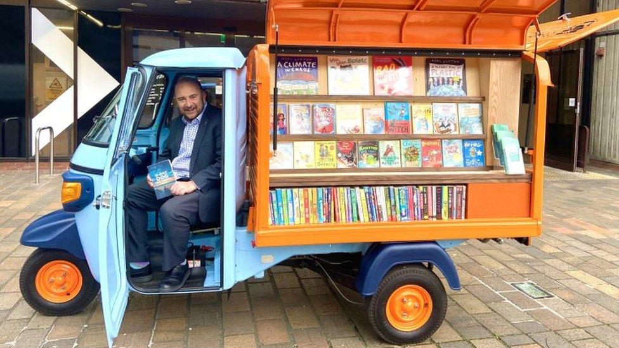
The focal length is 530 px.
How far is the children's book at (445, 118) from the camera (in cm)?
350.6
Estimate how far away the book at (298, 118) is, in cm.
335.9
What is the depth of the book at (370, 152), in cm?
342.6
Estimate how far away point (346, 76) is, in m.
3.412
